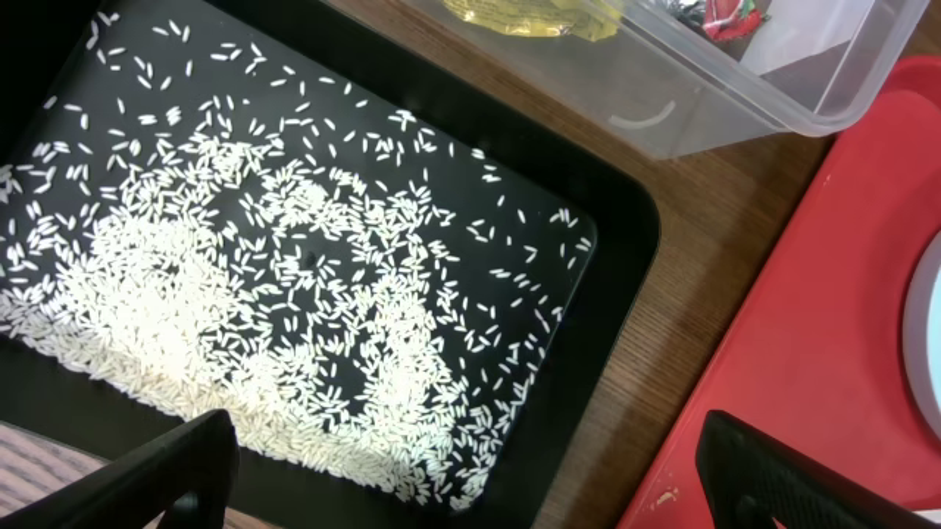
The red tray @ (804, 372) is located 0.257 m from the end effector's fingertips.
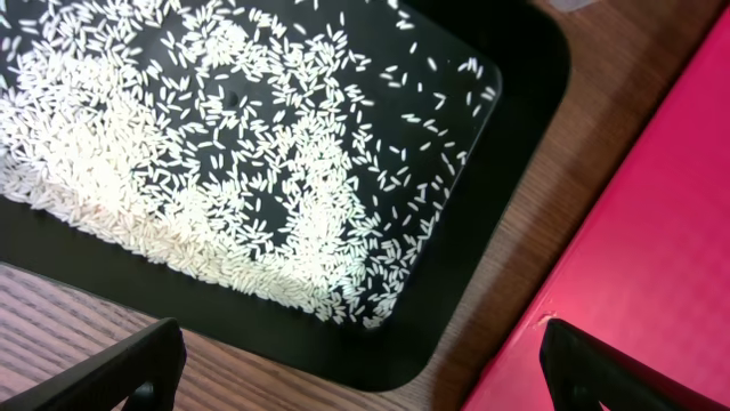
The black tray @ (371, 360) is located 0.103 m from the end effector's fingertips.
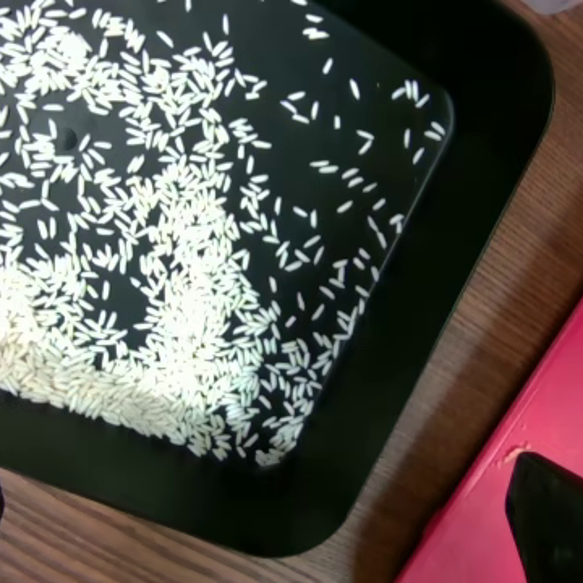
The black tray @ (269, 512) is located 0.101 m from the end effector's fingertips.
